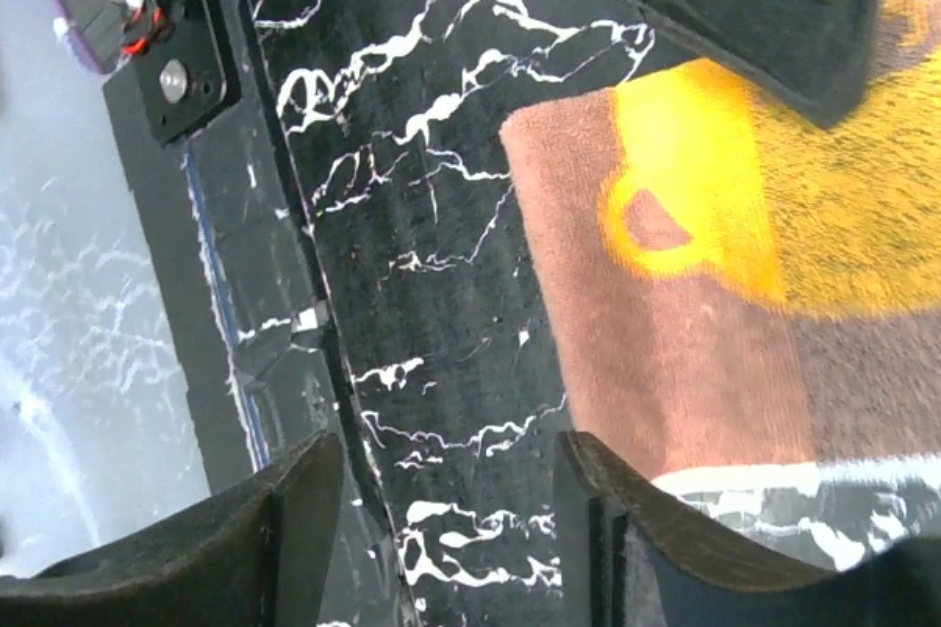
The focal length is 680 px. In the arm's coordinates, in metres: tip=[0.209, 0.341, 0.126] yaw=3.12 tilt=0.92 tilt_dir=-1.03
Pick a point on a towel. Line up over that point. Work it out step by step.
Towel: pixel (844, 299)
Going straight down, the gripper lands at: (618, 382)
Gap right in the picture: about 0.066 m
Gap up in the picture: about 0.028 m
Picture right, in the arm's axes = (cos(yaw), sin(yaw)) = (cos(3.12), sin(3.12)) = (-1.000, 0.022)
Picture up, in the arm's axes = (-sin(yaw), cos(yaw)) = (-0.022, -1.000)
Move = gap right * picture right + gap up * picture up = 0.066 * (-1.000, 0.022) + 0.028 * (-0.022, -1.000) = (-0.067, -0.027) m
Goal = tip + move = (0.209, 0.341) + (-0.067, -0.027) = (0.142, 0.314) m
Distance to move = sqrt((-0.067)^2 + (-0.027)^2) = 0.072 m
Lined up to begin with (within 0.02 m)? 0.072 >= 0.02, so no
